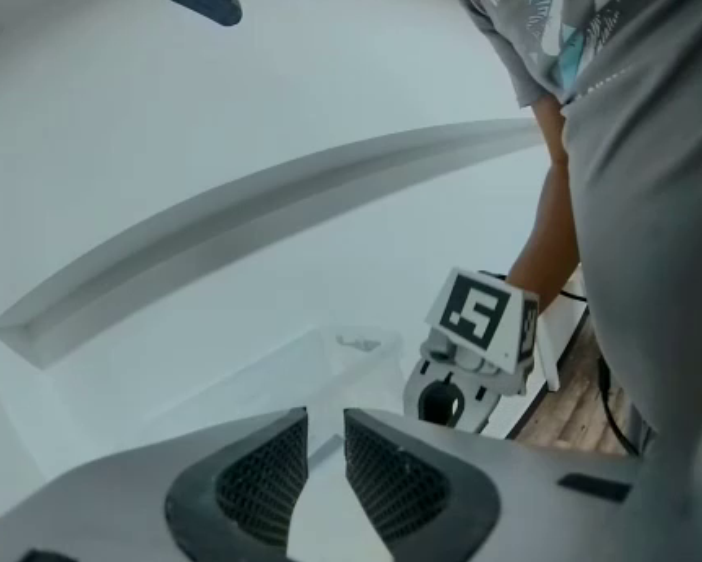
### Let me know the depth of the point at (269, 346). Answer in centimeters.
about 64.2 centimeters

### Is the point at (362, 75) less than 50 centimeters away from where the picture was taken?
no

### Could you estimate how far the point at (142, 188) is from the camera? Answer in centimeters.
about 40.7 centimeters

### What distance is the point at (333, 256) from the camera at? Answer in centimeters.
about 74.1 centimeters

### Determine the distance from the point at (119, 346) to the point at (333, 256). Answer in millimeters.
about 661 millimeters

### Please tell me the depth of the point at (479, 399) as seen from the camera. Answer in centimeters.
about 20.5 centimeters

